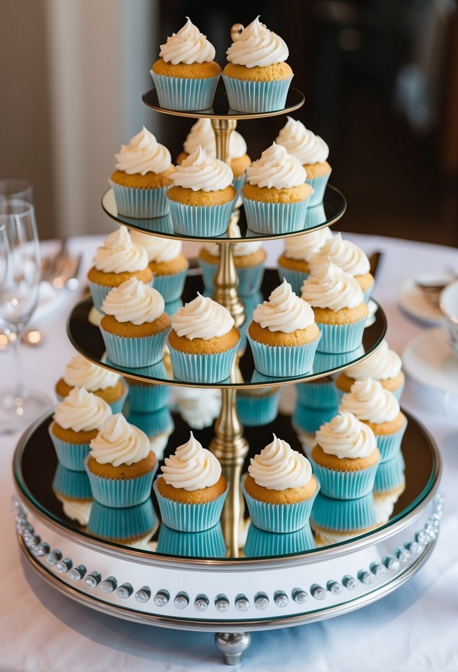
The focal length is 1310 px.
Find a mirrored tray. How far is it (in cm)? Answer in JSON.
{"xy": [245, 363], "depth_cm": 120.7}
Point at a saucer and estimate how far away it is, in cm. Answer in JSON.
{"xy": [432, 361], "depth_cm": 147.1}
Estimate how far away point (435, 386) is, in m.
1.42
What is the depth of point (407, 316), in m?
1.62
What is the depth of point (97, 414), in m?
1.25
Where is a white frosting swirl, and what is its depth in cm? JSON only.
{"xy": [280, 467], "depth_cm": 114.0}
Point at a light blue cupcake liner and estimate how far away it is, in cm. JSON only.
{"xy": [279, 513], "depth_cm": 113.5}
